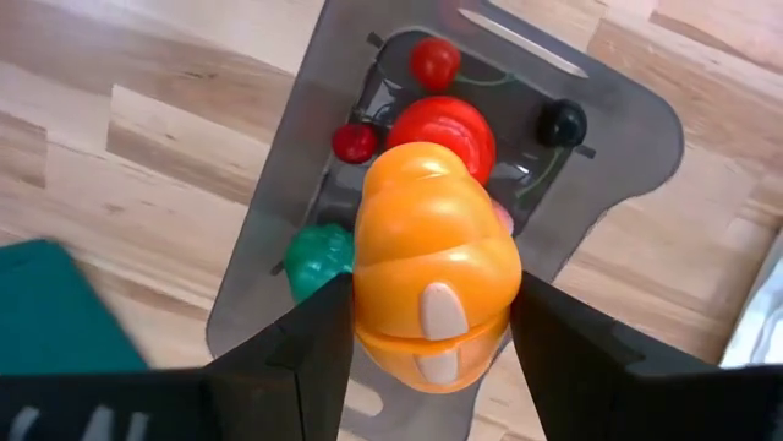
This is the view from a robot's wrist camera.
In order to align with the red ball at pixel <355, 139>, should the arm translate left or right?
Answer: Confirmed: left.
Please find the distance between the orange toy at pixel <438, 265> and the gripper's fingertips.
Answer: 0.9 inches from the fingertips.
Would a 10 inches advance of the TCP along its approach vector fall short of the red ball at pixel <355, 139>?
Answer: Nope
